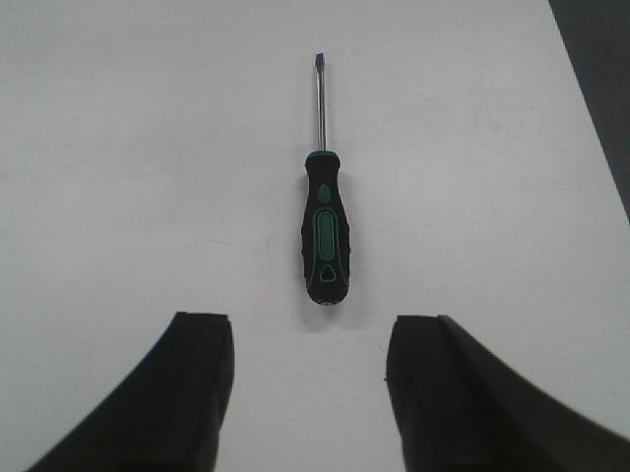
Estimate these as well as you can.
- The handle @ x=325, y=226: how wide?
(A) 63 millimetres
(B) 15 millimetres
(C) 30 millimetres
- C
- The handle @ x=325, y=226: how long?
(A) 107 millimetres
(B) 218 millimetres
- A
